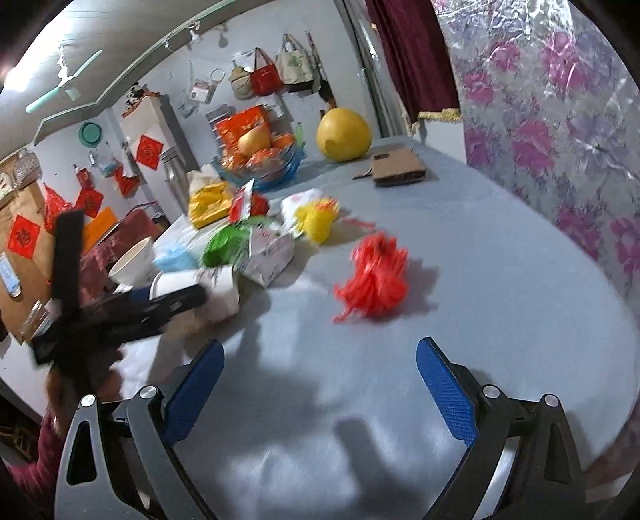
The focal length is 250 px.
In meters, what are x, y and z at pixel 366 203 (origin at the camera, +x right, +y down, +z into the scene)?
(0.060, -0.093, 0.323)

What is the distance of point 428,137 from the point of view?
35.28 inches

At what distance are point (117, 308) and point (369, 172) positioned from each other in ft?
1.37

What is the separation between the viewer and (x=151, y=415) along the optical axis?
54 mm

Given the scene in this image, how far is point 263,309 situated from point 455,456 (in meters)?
0.19

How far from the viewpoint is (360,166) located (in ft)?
1.55

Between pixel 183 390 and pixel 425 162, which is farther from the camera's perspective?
pixel 425 162

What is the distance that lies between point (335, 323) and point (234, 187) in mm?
447

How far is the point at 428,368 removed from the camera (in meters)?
0.10

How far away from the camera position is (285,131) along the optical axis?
83.66 inches

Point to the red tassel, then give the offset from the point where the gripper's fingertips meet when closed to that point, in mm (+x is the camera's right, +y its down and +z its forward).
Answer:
(374,276), offset (34, -33, 35)

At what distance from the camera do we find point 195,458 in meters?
0.12

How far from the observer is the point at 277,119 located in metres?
1.99

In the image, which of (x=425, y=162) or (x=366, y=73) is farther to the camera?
(x=366, y=73)

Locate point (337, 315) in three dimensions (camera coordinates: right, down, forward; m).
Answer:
(0.012, 0.034, 0.188)

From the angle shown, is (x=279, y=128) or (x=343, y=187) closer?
(x=343, y=187)

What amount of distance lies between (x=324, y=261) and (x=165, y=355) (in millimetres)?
200

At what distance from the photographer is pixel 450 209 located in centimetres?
25.0
